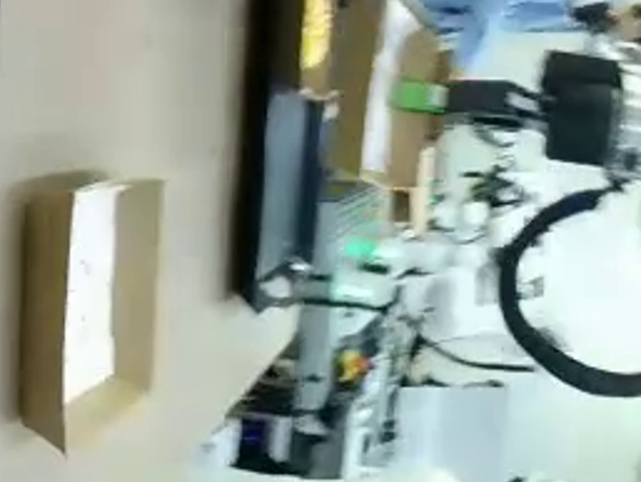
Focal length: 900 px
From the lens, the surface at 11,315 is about 45.9 cm away.
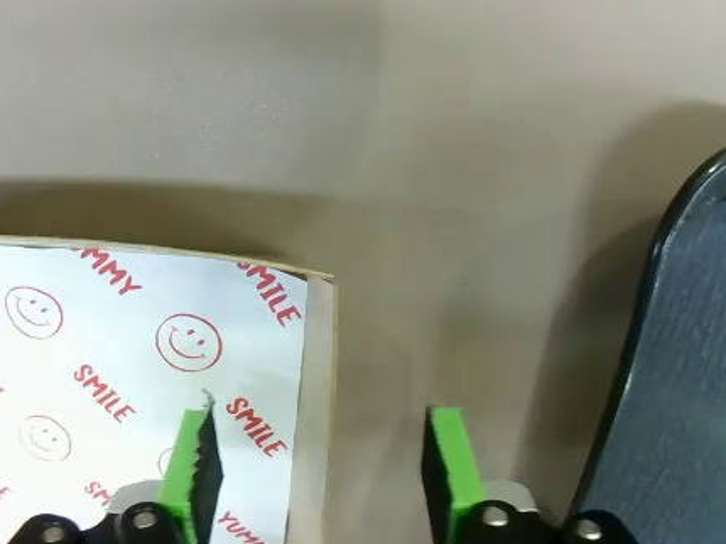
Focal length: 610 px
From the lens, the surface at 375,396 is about 16.3 cm away.
